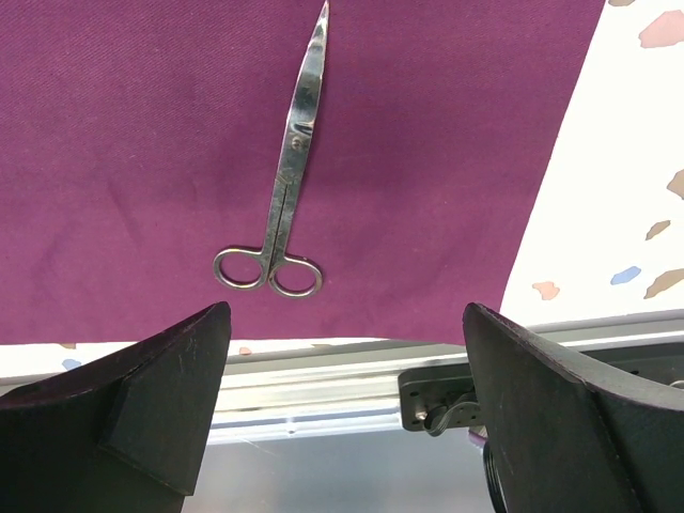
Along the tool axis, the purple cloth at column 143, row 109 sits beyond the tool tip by 0.058m.
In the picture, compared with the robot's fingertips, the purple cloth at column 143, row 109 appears higher.
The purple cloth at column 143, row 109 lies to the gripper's left.
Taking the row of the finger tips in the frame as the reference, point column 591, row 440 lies below it.
